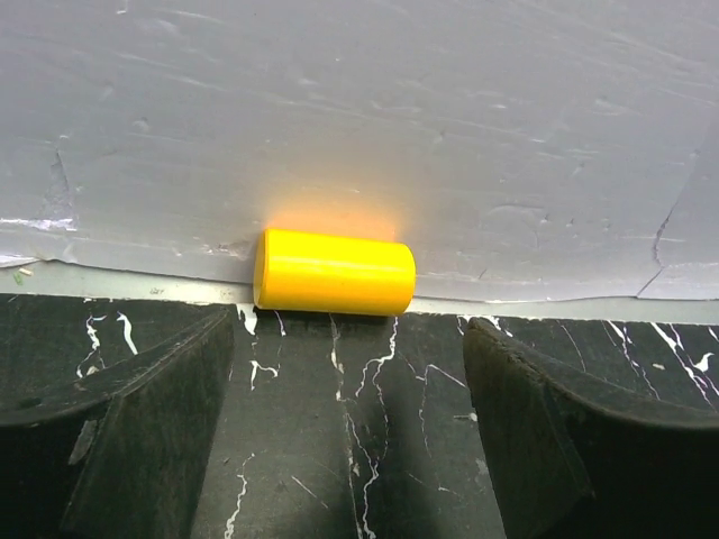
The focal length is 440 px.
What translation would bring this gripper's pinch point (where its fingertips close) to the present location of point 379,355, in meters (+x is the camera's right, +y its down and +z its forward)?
(0.013, 0.014, 0.025)

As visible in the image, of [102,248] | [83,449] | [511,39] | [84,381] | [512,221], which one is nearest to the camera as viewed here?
[83,449]

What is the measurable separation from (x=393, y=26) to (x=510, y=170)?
75 mm

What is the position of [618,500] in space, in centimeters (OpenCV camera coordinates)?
(3.9, 3.3, 6.3)

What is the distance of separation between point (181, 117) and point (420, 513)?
5.76 inches

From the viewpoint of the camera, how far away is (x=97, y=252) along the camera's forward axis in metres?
0.16

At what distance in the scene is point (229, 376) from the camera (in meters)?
0.15

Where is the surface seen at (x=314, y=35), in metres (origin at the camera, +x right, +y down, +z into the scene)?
(-0.010, -0.064, 0.119)

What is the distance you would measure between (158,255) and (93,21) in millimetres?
81

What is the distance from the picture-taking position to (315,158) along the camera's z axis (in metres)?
0.15

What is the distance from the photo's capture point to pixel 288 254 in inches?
6.16

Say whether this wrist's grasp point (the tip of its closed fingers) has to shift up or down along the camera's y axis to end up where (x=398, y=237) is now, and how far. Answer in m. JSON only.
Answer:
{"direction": "up", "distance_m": 0.033}

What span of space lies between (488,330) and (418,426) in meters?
0.06

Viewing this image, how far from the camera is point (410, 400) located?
167 mm

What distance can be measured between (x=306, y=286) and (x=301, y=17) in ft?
0.28

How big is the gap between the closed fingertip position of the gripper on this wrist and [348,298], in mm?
18

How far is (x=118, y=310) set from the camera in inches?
5.90

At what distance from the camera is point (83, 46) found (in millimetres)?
111

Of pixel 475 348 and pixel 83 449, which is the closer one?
pixel 83 449

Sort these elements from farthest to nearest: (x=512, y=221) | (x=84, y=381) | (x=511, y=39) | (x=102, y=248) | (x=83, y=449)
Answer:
(x=512, y=221) > (x=102, y=248) > (x=511, y=39) > (x=84, y=381) > (x=83, y=449)

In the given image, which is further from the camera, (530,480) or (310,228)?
(310,228)

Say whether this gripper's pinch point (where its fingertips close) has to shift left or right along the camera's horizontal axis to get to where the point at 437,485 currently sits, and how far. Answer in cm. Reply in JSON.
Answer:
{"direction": "right", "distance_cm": 3.2}

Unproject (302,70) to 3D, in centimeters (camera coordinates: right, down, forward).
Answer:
(-1.4, -5.8, 12.6)

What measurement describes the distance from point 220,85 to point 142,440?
0.10 metres

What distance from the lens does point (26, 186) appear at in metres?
0.14

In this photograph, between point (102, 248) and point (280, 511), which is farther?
point (102, 248)

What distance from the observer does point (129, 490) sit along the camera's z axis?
0.267 ft
